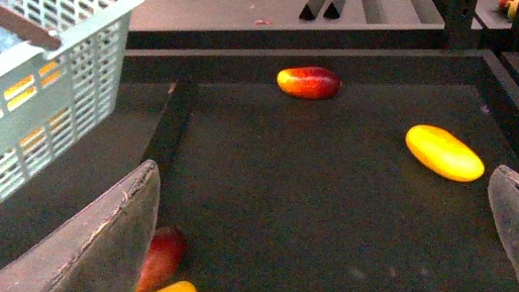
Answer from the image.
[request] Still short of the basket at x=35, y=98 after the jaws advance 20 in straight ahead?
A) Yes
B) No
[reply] B
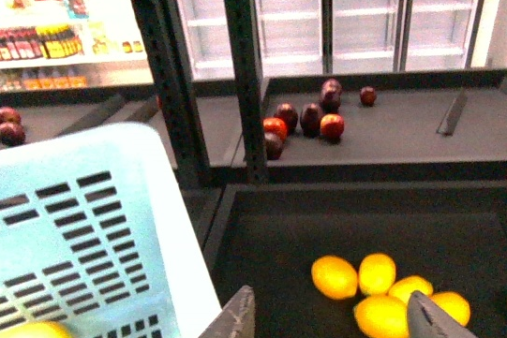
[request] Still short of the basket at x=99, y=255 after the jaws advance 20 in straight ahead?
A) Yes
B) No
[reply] B
